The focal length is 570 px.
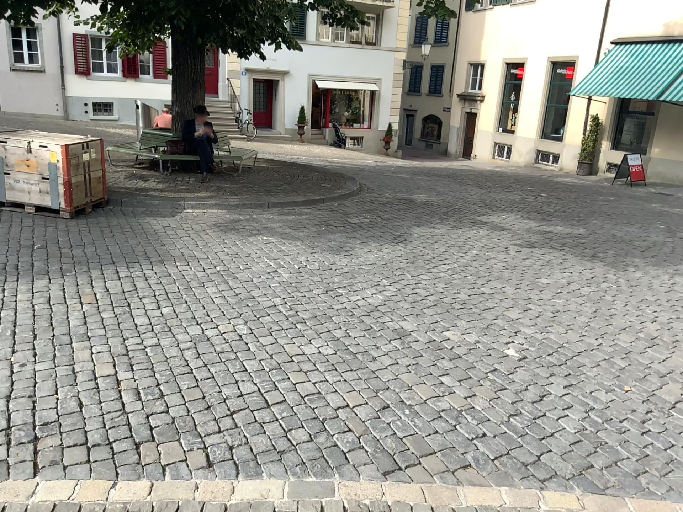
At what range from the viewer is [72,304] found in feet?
16.1

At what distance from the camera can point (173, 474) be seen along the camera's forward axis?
300 cm

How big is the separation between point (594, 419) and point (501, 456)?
0.86 metres

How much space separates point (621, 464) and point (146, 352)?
3.24 m

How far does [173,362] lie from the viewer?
4.09 m

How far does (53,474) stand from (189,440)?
708 mm

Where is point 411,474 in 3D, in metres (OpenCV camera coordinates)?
(0.41, 1.20, 3.13)

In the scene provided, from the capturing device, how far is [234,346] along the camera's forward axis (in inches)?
173

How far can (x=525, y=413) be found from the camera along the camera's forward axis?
378cm

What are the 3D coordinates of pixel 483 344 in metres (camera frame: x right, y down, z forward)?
(1.22, 0.73, 4.70)

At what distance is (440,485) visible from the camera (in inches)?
121

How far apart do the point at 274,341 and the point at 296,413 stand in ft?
3.31

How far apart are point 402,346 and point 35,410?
2629 millimetres

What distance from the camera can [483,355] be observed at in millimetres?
4527

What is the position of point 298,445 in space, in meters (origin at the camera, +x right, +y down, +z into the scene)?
(-0.22, 1.10, 3.30)

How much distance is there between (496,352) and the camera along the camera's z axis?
458 centimetres

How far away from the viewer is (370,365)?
4254 millimetres
